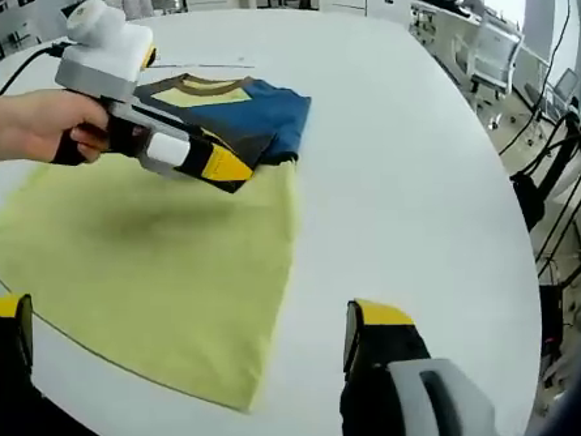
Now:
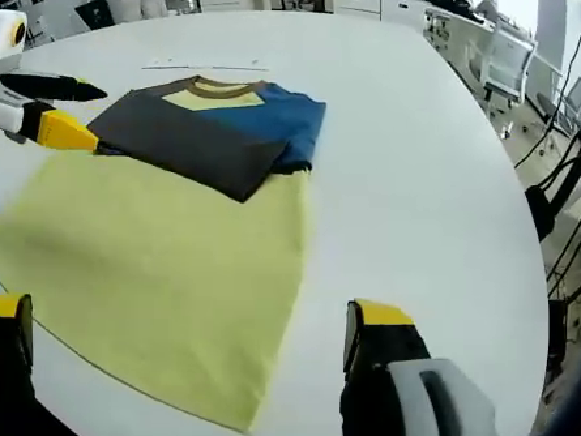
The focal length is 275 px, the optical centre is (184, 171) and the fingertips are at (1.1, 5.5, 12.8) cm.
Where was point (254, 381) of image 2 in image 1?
[250, 362]
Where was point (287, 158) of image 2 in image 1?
[274, 150]
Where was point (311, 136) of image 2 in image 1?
[297, 129]
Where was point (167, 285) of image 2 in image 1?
[163, 274]
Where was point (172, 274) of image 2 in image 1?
[167, 264]
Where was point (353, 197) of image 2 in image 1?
[338, 186]
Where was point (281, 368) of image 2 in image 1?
[276, 347]
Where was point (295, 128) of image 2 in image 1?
[281, 122]
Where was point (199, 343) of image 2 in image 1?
[196, 328]
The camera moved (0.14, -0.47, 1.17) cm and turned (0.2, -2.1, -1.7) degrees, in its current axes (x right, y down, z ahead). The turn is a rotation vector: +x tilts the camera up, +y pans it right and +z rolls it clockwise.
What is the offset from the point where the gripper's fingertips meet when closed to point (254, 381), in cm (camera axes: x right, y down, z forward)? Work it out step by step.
Match in image 1: (250, 362)
Lens distortion: too large to triangulate
Depth by eye: about 13.8 cm
Right of the camera: about 4.6 cm
Down from the camera: about 13.8 cm
From the fingertips = (right, down, depth) - fingertips = (4.6, 13.8, 13.8) - (1.1, 5.5, 12.8) = (3.5, 8.3, 1.0) cm
Would closing now pinch that exact spot? no
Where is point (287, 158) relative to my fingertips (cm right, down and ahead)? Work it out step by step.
Match in image 1: (274, 150)
Lens distortion: small
Without the rotation = (274, 150) rotated by (-0.2, 2.1, 1.7) degrees = (286, 154)
Disparity in y = 154 - 158 = -4 px, too small to triangulate
Depth by eye: about 27.4 cm
Right of the camera: about 10.9 cm
Down from the camera: about -1.4 cm
From the fingertips = (right, down, depth) - fingertips = (10.9, -1.4, 27.4) - (1.1, 5.5, 12.8) = (9.8, -6.9, 14.6) cm
Would closing now pinch that exact spot? no
